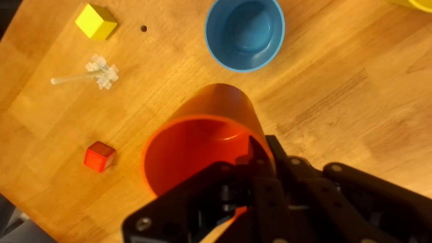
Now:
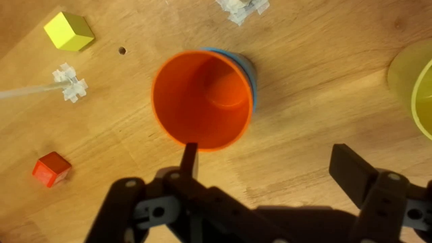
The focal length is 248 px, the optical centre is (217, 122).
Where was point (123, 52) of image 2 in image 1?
[144, 29]
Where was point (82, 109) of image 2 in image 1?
[117, 93]
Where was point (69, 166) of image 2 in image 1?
[114, 150]
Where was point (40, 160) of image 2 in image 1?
[89, 148]
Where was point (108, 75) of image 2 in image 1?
[135, 55]
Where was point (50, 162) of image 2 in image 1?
[97, 149]
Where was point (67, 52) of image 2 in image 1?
[95, 43]
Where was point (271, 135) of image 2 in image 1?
[288, 68]
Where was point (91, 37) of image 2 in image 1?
[116, 23]
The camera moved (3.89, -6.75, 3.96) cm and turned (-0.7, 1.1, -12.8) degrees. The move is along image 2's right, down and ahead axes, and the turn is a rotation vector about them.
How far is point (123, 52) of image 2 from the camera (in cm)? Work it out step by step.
In image 1: (144, 29)
Lens distortion: small
Corrected for the turn = (144, 29) rotated by (0.7, -1.1, 12.8) degrees = (162, 11)
Parallax in y = 11 - 52 = -41 px
Pixels from centre = 11 - 122 = -111 px
Depth = (focal length × move down - pixels from centre × move ahead) / parallax = (248 × (-6.75) - (-111) × 3.96) / (-41) = (-1674 - (-439.56)) / (-41) = -1234.44 / (-41) = 30.1 cm
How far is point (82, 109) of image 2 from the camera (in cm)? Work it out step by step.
In image 1: (117, 93)
Lens distortion: small
Corrected for the turn = (117, 93) rotated by (0.7, -1.1, 12.8) degrees = (121, 68)
Parallax in y = 68 - 109 = -41 px
Pixels from centre = 68 - 122 = -54 px
Depth = (focal length × move down - pixels from centre × move ahead) / parallax = (248 × (-6.75) - (-54) × 3.96) / (-41) = (-1674 - (-213.84)) / (-41) = -1460.16 / (-41) = 35.6 cm
